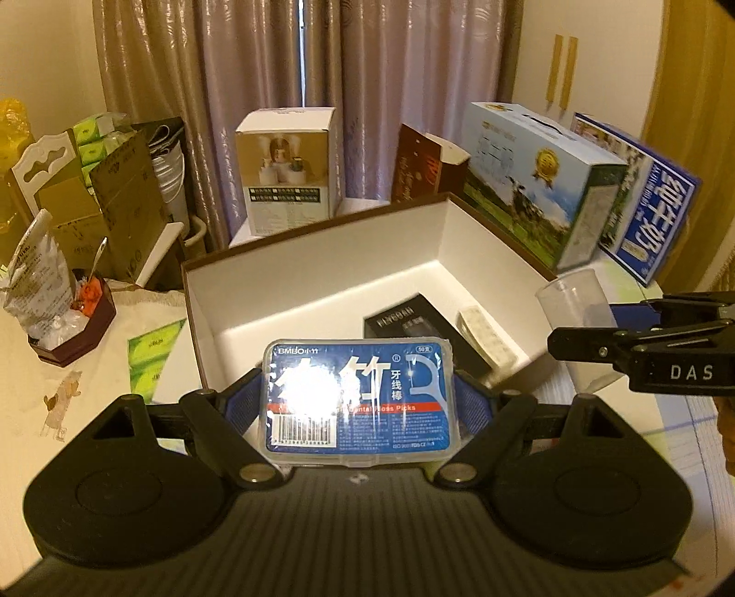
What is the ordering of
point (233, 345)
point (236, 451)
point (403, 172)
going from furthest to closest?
point (403, 172), point (233, 345), point (236, 451)

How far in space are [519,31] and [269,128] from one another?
1155mm

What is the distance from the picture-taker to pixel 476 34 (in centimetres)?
98.7

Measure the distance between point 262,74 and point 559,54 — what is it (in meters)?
1.091

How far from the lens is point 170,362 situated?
36.9 cm

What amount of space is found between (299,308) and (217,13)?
1.303m

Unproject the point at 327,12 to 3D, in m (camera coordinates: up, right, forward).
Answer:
(1.023, -0.114, 0.944)

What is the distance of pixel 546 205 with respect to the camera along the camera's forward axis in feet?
1.470

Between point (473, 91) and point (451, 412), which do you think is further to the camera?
point (473, 91)

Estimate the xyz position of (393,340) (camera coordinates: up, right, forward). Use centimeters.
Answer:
(-2.1, 1.5, 14.5)

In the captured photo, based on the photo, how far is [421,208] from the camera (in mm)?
425

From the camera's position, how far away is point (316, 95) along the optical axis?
117.2 centimetres

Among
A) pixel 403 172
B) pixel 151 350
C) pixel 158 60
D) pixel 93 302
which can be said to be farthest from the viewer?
pixel 158 60

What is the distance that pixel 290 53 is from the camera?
1.053 m

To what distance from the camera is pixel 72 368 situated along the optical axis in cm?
63.9

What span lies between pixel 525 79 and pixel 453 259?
978mm

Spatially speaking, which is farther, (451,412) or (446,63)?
(446,63)

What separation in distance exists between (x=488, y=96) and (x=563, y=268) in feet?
3.312

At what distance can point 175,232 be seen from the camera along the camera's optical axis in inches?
46.08

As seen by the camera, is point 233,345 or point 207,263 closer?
point 207,263

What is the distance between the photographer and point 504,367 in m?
0.325

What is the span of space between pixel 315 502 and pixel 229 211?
64.13 inches

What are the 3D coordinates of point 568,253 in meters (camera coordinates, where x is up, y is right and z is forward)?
(0.059, 0.329, 0.463)
